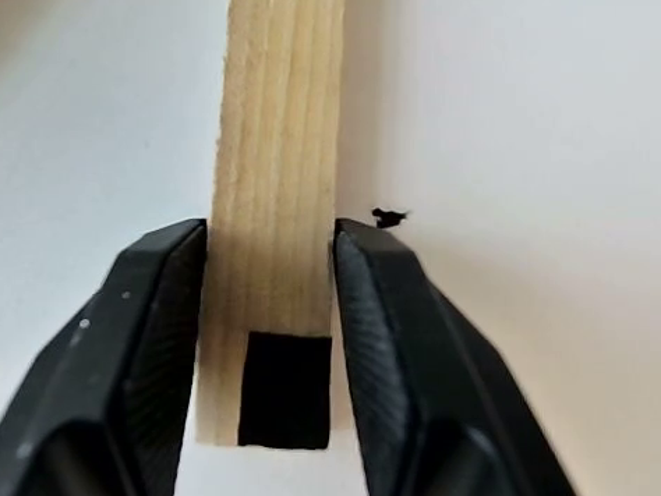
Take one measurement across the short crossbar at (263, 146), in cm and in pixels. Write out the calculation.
Physical size ≈ 2.7 cm
Opposite edges: (218, 145), (337, 150)
Size in pixels = √((337 − 218)² + (150 − 145)²) = 119 px
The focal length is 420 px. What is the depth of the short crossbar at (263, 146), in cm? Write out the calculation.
Distance = focal length × physical size ÷ size in pixels = 420 × 2.7 ÷ 119 = 9.5 cm
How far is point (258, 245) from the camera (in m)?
0.092
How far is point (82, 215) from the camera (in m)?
0.111
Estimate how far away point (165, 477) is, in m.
0.067
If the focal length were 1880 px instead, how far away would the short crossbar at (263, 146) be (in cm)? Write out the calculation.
Distance = focal length × physical size ÷ size in pixels = 1880 × 2.7 ÷ 119 = 42.7 cm
